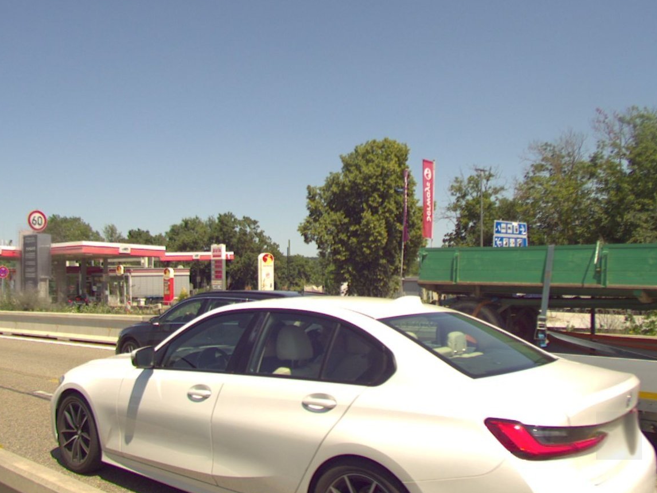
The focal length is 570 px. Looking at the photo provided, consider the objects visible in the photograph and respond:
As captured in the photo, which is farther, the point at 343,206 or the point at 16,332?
the point at 343,206

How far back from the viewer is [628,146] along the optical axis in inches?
1586

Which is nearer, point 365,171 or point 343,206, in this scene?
point 365,171

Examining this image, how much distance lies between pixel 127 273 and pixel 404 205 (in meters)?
29.5

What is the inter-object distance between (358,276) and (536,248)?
29648 millimetres

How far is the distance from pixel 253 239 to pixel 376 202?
154 ft

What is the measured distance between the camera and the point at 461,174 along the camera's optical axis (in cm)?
5522

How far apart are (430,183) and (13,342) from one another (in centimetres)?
2183

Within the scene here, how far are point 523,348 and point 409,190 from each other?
3449cm

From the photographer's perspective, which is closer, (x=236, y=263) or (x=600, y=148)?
(x=600, y=148)

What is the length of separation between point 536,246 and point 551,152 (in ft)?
156

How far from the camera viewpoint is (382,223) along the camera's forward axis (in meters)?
33.6

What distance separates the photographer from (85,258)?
47.1 metres

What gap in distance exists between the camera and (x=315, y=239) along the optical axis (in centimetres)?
3650

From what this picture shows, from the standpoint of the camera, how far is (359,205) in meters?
35.6

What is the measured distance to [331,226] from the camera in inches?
1417

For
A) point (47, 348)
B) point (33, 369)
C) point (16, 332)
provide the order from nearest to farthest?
point (33, 369) → point (47, 348) → point (16, 332)

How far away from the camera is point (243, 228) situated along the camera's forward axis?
78.1 m

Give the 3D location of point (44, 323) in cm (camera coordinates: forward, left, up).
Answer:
(1733, 894, -234)

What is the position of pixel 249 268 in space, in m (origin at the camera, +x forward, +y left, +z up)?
(76.26, 10.60, -2.96)

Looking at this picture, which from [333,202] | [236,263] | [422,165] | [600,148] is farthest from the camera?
[236,263]

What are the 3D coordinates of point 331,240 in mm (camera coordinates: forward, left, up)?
(35716, -180, 350)

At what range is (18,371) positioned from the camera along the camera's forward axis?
34.2ft
